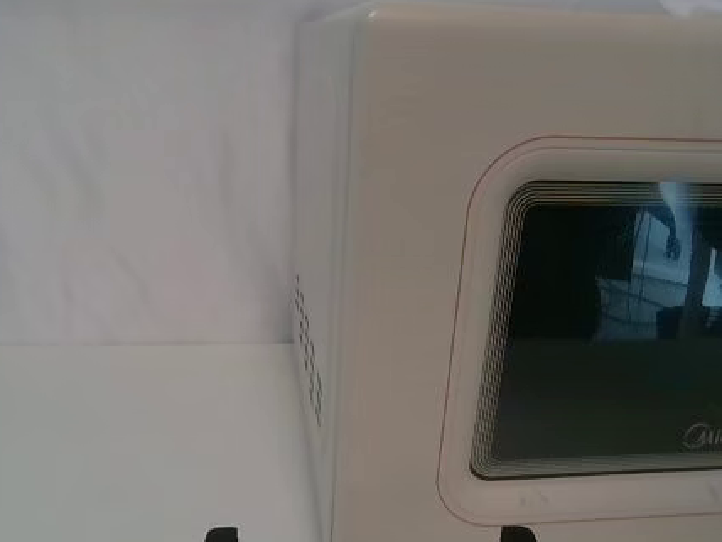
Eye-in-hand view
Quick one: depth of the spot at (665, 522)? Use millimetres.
310
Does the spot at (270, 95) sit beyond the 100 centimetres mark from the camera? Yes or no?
No.
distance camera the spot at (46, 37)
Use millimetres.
470
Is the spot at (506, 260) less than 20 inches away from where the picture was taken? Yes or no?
Yes.
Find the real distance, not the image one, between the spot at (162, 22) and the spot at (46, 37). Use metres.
0.082
